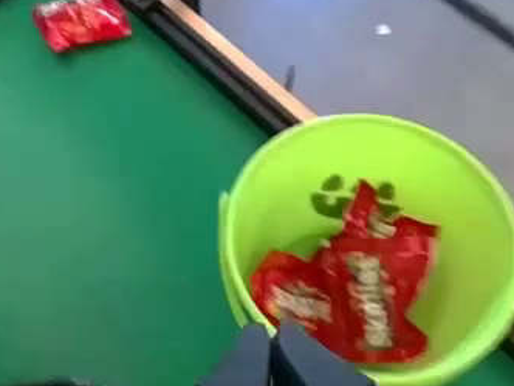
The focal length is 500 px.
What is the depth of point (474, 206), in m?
0.272
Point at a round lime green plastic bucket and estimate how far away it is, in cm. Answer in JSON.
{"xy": [282, 210], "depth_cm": 31.4}
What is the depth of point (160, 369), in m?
0.337
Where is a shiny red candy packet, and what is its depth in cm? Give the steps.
Pixel: (79, 22)
Edge pixels: (39, 30), (123, 11)
Size in the image = sqrt((123 - 39)^2 + (30 - 11)^2) = 86 px
Actual size: about 7.7 cm
Distance from the camera = focal length * actual size / size in the image = 500 * 7.7 / 86 = 44.8 cm
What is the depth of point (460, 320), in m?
0.273
